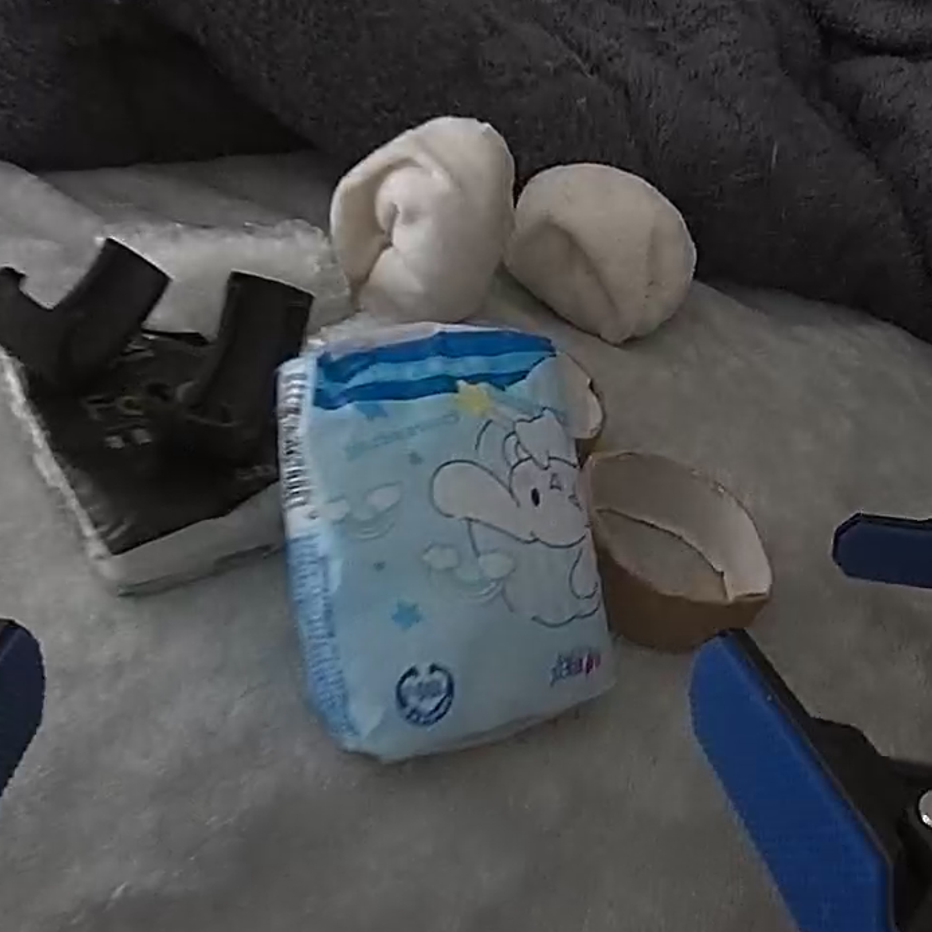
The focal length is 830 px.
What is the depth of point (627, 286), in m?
0.266
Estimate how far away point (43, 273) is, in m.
0.234
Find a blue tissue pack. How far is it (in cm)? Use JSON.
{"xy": [439, 543], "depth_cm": 13.6}
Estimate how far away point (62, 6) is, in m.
0.245
